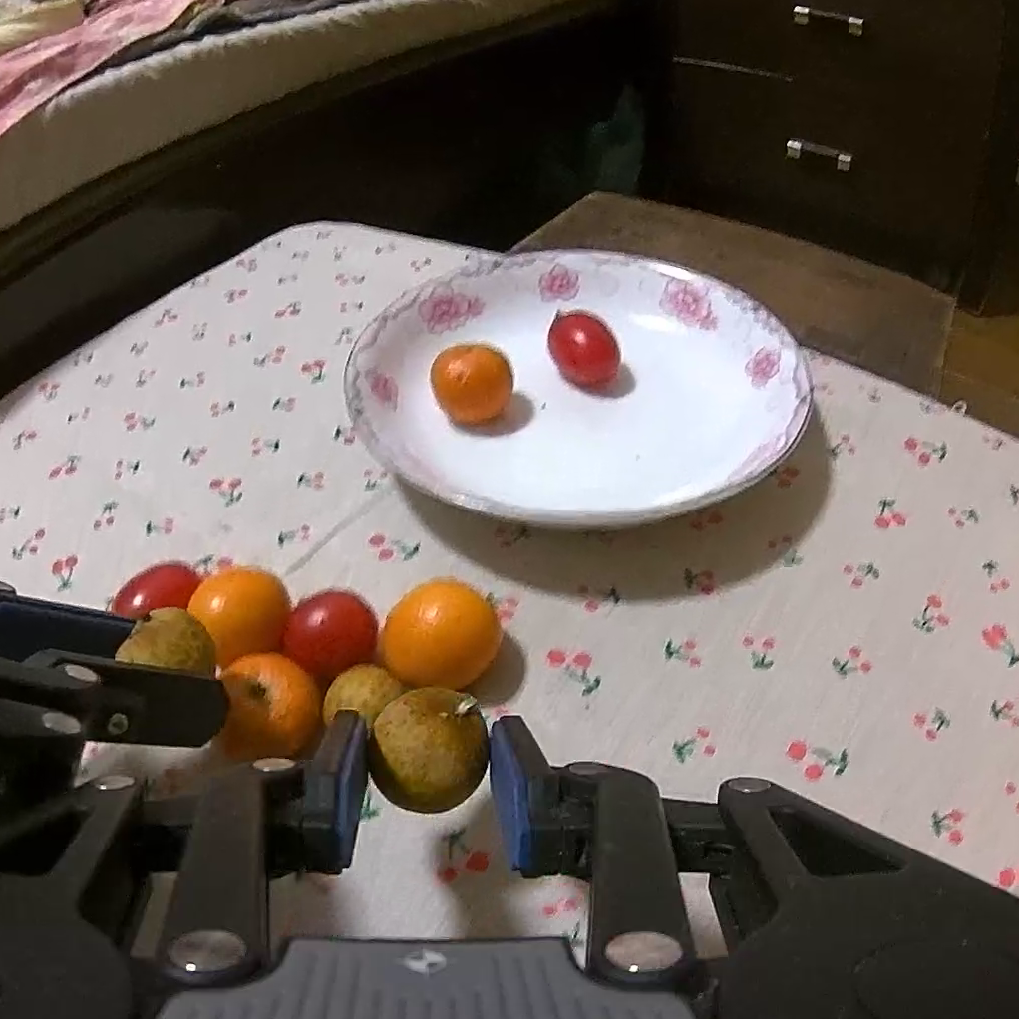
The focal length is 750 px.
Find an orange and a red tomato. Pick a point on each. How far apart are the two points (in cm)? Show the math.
Orange: pixel (442, 633), depth ≈ 21.0 cm
Red tomato: pixel (330, 633), depth ≈ 22.2 cm
Difference in the image plane ≈ 3.3 cm
Depth difference = 22.2 - 21.0 = 1.2 cm
Distance = sqrt(difference in the image plane^2 + depth difference^2) = sqrt(3.3^2 + 1.2^2) = 3.5 cm
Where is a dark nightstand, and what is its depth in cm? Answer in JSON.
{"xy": [835, 80], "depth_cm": 70.1}
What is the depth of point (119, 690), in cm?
14.3
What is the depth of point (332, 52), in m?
0.485
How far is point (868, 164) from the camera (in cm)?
75.4
